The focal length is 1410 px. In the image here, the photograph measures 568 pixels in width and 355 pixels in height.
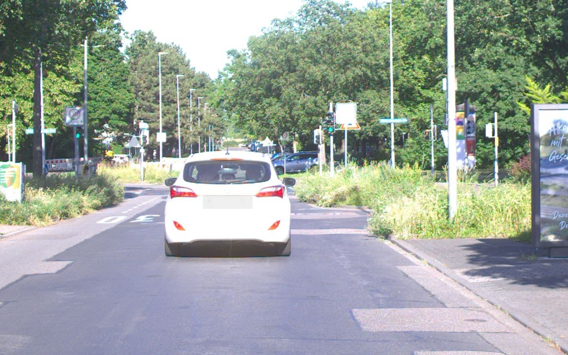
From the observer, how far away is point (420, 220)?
23987 mm

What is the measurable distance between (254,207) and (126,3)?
26453mm

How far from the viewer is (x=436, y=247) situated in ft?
70.3

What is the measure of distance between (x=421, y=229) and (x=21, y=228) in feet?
29.9

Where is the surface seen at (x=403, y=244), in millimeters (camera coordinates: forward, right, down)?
(22844, 1927, 1070)

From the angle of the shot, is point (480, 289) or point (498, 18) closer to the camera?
point (480, 289)

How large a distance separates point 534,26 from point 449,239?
38.0 meters

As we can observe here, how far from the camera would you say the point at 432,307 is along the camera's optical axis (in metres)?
13.9

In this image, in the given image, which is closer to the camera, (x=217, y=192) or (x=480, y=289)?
(x=480, y=289)

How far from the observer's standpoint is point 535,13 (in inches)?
2283

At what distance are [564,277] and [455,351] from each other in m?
5.69

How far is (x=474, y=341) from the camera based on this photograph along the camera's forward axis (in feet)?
37.7

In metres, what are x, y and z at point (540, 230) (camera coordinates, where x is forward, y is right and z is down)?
(22.29, 4.05, 0.83)

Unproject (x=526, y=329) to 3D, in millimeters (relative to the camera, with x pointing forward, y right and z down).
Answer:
(12381, 2129, 1319)

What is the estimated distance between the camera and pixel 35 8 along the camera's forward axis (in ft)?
111

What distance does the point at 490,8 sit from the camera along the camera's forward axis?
2288 inches

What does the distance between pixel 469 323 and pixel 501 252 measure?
724 centimetres

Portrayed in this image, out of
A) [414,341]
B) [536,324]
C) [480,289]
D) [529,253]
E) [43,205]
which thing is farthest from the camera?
[43,205]

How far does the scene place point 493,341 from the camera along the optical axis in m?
11.4

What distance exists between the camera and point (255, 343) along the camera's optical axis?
36.9ft

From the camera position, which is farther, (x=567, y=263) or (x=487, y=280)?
(x=567, y=263)

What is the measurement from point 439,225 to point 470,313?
33.7 ft

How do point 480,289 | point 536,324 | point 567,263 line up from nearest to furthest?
point 536,324, point 480,289, point 567,263
